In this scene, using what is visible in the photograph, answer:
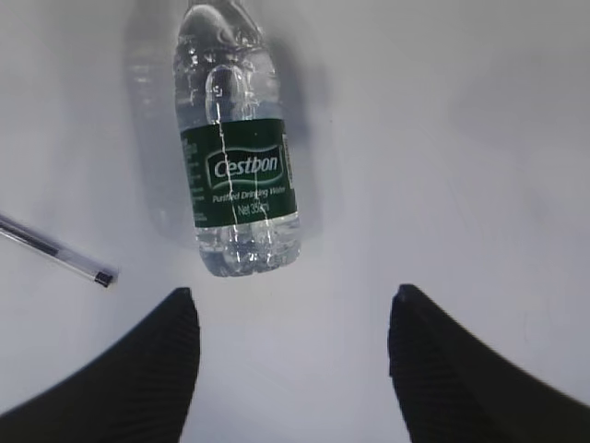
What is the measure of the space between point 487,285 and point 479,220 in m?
0.047

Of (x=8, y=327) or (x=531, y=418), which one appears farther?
(x=8, y=327)

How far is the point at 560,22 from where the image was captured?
0.307m

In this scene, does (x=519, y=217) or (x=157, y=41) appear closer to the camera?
(x=157, y=41)

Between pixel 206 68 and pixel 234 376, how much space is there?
0.199 metres

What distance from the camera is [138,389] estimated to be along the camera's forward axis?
0.250ft

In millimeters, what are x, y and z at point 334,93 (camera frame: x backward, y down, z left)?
(-299, -73, -24)

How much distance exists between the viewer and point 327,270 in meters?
0.307

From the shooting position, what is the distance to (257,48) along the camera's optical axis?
9.79 inches

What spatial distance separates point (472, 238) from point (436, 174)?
51mm

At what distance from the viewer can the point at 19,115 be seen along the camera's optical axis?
0.281 meters

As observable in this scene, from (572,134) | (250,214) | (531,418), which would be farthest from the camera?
(572,134)

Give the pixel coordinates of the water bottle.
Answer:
(235, 166)

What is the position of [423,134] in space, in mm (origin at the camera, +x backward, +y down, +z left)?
(-306, -47, -85)

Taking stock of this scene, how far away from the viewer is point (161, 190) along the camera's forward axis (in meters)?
0.293

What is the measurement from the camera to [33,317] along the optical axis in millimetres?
290

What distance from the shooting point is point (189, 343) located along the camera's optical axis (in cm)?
10.5

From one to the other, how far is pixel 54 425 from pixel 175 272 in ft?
0.784
